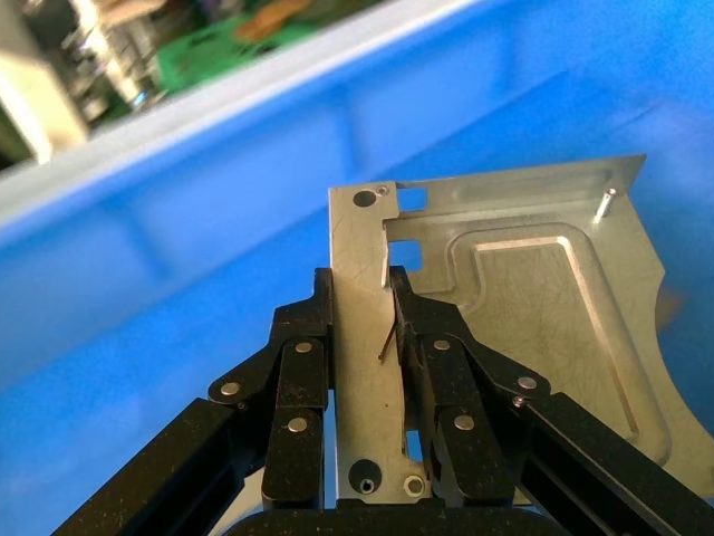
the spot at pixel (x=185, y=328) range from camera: 0.250 m
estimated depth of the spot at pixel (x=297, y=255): 0.271 m
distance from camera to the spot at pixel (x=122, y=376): 0.238 m
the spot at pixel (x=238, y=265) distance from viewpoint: 0.269 m
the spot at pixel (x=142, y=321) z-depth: 0.255 m
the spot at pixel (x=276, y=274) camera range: 0.265 m
